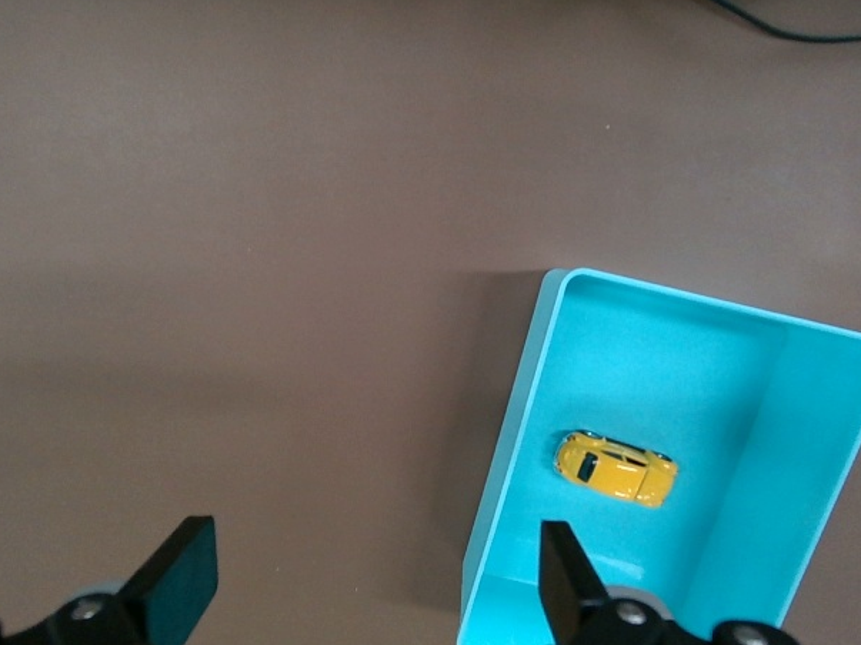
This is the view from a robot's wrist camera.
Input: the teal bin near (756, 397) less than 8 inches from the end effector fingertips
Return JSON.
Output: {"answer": false}
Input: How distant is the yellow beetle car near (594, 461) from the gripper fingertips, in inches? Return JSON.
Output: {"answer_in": 13.7}
